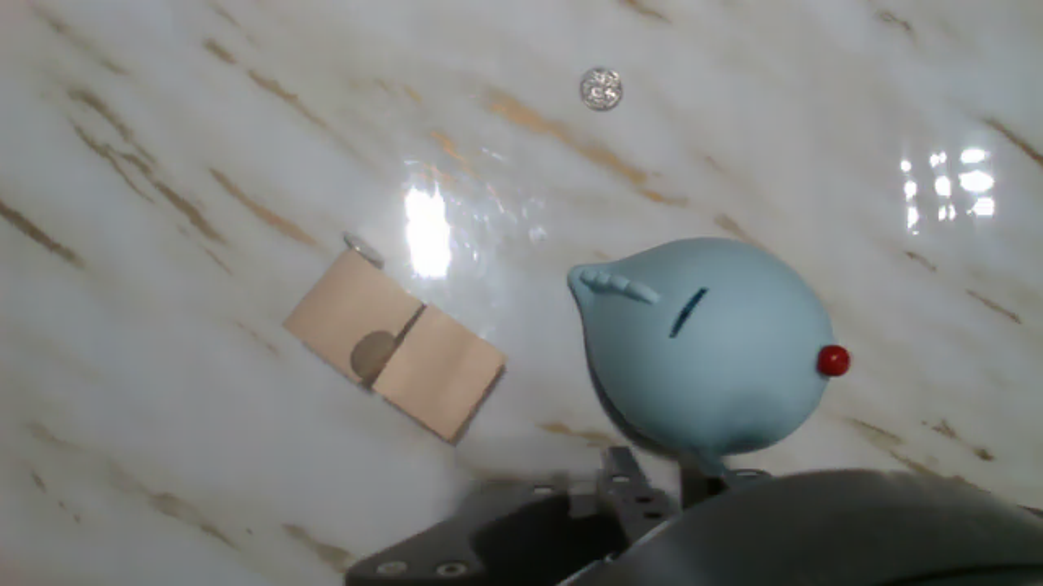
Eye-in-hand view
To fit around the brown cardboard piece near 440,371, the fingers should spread 4.7 centimeters.
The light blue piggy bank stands 10.9 centimeters high.
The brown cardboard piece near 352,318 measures 4.8 centimeters across.
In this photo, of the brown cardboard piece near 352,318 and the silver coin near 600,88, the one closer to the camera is the brown cardboard piece.
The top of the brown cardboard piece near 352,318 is 4.9 centimeters above the work surface.
